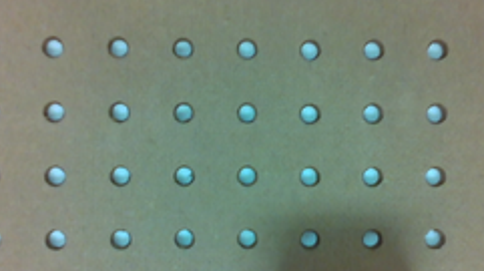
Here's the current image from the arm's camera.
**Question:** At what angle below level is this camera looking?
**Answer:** ~87°

